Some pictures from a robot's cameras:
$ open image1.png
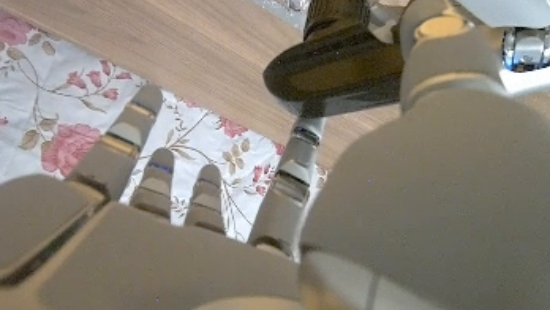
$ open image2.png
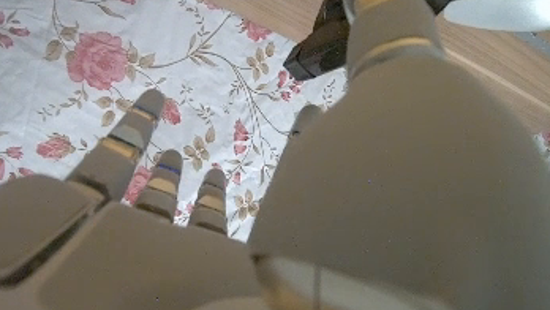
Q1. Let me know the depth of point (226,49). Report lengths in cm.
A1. Roughly 58.7 centimeters

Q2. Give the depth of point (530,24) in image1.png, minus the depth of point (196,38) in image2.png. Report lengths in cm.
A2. -36.0 centimeters

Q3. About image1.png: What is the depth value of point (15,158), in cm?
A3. Roughly 45.0 centimeters

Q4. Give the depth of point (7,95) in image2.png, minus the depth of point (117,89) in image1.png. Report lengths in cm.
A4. -10.4 centimeters

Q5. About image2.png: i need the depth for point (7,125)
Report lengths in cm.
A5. Roughly 43.8 centimeters

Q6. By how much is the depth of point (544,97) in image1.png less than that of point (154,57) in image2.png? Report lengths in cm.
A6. 7.7 centimeters

